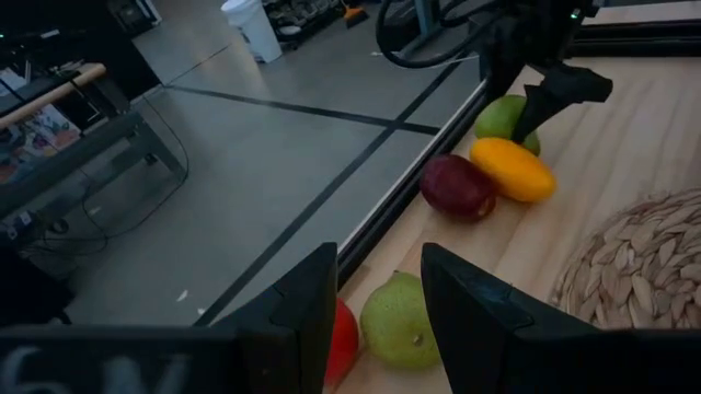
grip width for the dark red apple located at (458, 189): 8.4 cm
the green fruit located at (395, 324) compared to the dark red apple located at (458, 189), nearer: the green fruit
